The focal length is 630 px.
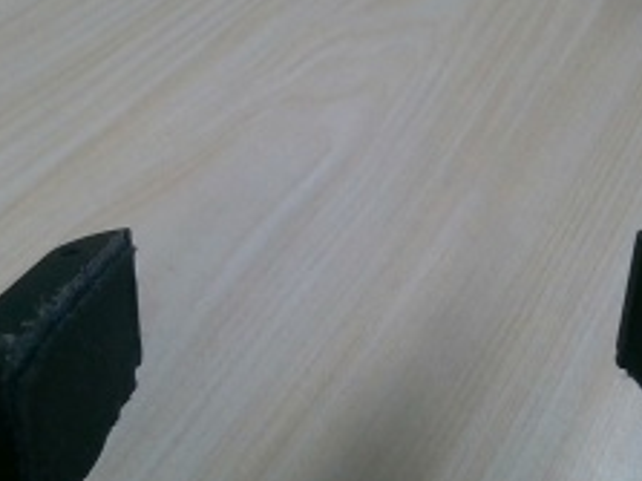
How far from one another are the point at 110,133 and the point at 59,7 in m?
0.066

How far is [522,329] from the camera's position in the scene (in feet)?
0.539

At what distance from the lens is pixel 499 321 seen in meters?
0.165

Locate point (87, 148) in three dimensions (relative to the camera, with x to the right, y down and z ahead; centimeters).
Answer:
(-7.0, -2.8, 18.8)

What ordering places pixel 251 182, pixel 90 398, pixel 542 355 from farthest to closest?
pixel 251 182
pixel 542 355
pixel 90 398

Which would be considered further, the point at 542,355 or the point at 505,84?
the point at 505,84

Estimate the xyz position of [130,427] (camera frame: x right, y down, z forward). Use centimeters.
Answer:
(-4.4, 4.3, 14.6)

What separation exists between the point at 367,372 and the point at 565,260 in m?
0.067

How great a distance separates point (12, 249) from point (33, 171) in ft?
0.086

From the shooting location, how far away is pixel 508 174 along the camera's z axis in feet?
0.627

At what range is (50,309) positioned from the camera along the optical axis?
0.073m

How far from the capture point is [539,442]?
14.9 centimetres

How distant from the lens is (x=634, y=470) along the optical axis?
0.147m

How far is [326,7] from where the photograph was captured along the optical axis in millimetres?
227

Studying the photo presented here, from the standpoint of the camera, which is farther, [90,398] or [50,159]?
[50,159]

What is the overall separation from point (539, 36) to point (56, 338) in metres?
0.208

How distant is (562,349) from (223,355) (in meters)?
0.087

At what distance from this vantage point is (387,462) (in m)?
0.145

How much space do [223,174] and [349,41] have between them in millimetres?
72

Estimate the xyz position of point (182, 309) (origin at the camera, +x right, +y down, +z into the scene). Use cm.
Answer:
(-3.6, 1.8, 16.2)

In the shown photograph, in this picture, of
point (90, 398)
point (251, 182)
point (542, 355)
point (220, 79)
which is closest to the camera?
point (90, 398)

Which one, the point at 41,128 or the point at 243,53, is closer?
the point at 41,128

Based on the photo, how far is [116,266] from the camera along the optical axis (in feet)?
0.291
